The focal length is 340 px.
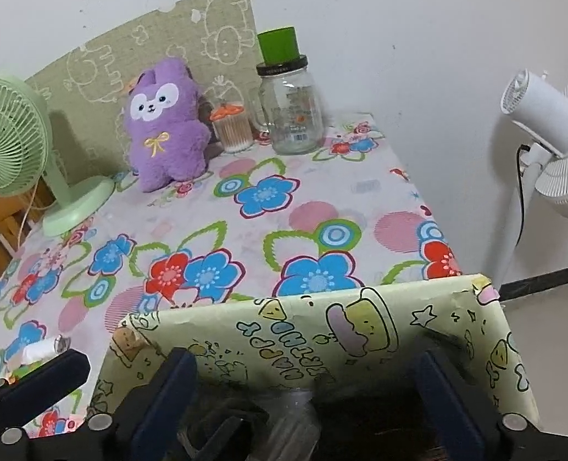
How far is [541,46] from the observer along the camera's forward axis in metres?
0.469

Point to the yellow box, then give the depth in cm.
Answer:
(363, 320), 15.4 cm

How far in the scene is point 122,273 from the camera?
374 millimetres

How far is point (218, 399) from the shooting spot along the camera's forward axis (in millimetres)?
189

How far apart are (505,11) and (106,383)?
2.537 feet

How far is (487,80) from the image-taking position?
539 millimetres

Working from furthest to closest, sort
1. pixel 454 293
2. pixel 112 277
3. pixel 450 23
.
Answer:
pixel 450 23
pixel 112 277
pixel 454 293

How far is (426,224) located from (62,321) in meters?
0.426

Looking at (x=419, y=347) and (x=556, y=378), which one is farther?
(x=556, y=378)

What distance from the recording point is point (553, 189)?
454 millimetres

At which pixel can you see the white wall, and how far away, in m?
[418, 24], 0.489 m

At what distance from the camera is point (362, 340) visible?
0.528 feet

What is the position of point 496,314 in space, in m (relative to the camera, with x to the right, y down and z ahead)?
(0.092, 0.035, 0.123)

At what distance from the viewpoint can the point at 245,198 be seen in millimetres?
434

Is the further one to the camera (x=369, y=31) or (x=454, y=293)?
(x=369, y=31)

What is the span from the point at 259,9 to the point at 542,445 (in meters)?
0.617

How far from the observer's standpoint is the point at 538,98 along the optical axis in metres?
0.395

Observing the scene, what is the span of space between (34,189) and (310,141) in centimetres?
62.7

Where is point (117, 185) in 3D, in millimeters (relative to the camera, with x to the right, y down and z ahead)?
(-326, -93, 603)
